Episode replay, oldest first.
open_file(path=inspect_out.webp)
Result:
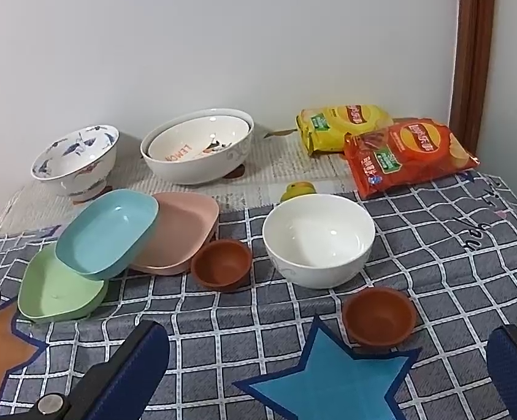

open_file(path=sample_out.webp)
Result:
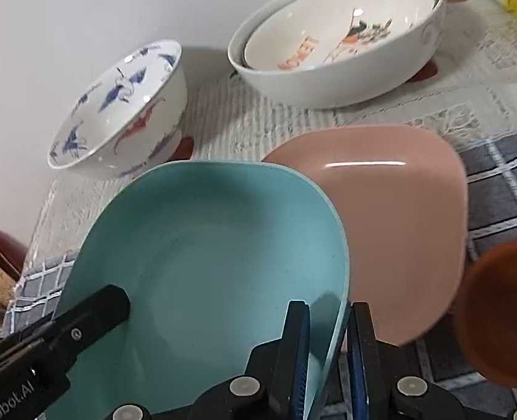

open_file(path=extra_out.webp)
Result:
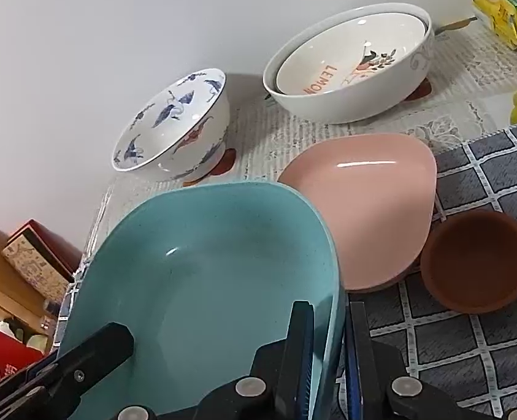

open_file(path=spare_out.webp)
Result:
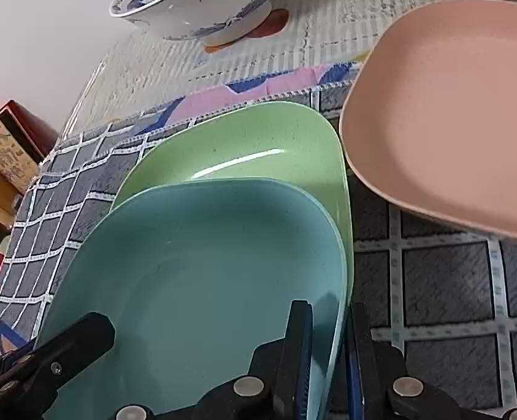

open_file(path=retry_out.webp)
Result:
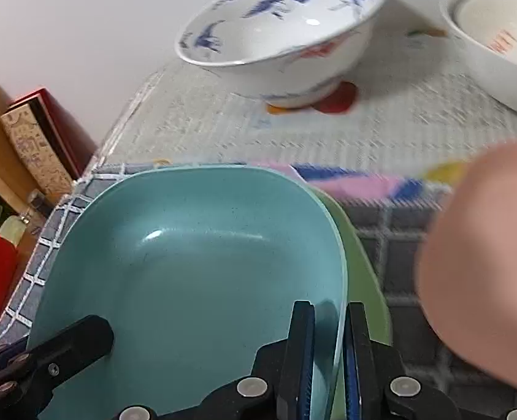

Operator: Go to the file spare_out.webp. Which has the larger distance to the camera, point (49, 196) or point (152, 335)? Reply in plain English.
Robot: Between point (49, 196) and point (152, 335), the more distant from the lens is point (49, 196).
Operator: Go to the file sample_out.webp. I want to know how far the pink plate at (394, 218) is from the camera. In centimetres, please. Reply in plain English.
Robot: Along the camera's viewing axis, the pink plate at (394, 218) is 21.6 centimetres out.
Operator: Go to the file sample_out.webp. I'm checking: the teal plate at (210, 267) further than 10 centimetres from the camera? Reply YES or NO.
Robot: YES
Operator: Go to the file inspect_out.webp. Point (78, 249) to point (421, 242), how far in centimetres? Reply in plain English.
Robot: The 3D distance between point (78, 249) and point (421, 242) comes to 45.4 centimetres.
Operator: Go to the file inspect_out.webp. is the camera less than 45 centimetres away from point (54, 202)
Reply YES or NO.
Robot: NO
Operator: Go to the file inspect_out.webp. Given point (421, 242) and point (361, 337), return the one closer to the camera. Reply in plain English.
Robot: When point (421, 242) and point (361, 337) are compared by distance to the camera, the closer is point (361, 337).
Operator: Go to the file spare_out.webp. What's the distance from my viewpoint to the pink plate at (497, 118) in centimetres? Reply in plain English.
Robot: The depth of the pink plate at (497, 118) is 15.4 centimetres.
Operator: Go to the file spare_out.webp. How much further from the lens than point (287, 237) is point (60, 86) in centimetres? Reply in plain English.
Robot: Behind point (287, 237), at a greater camera distance, sits point (60, 86), by 41.4 centimetres.
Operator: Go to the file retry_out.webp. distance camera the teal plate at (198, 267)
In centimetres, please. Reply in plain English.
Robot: The z-distance from the camera to the teal plate at (198, 267) is 17.3 centimetres.
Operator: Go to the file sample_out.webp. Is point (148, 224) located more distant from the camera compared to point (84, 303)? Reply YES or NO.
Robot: YES
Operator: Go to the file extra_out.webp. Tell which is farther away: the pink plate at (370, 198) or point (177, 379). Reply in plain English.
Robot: Depth comparison of the pink plate at (370, 198) and point (177, 379): the farther is the pink plate at (370, 198).
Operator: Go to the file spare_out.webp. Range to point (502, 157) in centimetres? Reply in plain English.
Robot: The depth of point (502, 157) is 14.4 centimetres.
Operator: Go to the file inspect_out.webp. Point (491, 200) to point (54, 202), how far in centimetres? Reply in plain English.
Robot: The distance separating point (491, 200) and point (54, 202) is roughly 75.5 centimetres.
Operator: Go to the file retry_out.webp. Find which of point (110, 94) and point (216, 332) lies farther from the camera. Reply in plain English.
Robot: In terms of distance to the camera, between point (110, 94) and point (216, 332) the larger belongs to point (110, 94).
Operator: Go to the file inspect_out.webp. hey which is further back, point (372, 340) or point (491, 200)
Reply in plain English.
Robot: Of point (372, 340) and point (491, 200), the more remote from the camera is point (491, 200).
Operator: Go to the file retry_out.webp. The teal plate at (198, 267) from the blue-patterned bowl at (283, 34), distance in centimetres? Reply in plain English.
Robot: Going straight from the teal plate at (198, 267) to the blue-patterned bowl at (283, 34) covers 28.4 centimetres.
